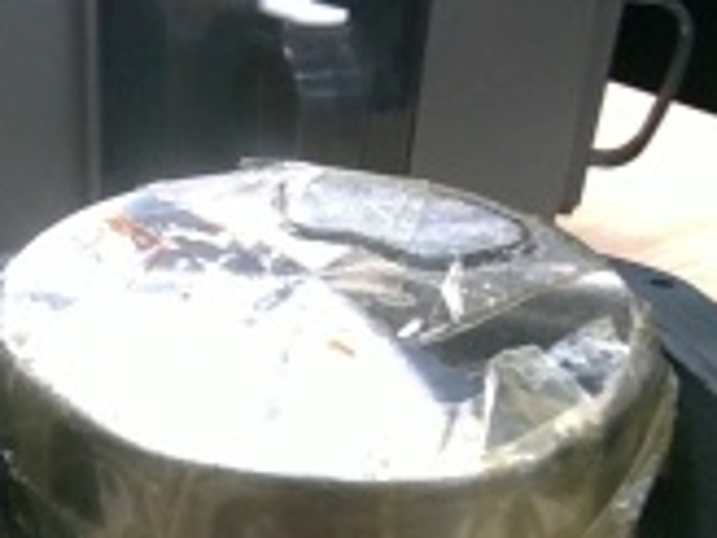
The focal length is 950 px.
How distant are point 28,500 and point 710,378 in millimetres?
58

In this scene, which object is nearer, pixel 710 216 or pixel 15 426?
pixel 15 426

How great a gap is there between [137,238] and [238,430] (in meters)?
0.032

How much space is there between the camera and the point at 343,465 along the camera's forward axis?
0.065m

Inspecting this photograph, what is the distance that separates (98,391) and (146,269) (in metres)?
0.020

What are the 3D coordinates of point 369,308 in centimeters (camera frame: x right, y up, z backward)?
(0.1, -0.3, -8.3)

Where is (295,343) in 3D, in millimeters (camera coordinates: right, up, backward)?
(-5, -6, -78)

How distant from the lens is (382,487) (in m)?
0.064

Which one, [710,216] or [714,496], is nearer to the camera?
[714,496]

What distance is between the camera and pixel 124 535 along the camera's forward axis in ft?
0.222

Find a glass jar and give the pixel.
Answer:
(325,457)

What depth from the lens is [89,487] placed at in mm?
68

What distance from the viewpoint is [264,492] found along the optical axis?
0.064 metres

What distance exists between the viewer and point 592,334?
8.2cm

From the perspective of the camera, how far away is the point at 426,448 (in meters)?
0.067

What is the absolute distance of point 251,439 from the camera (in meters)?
0.066
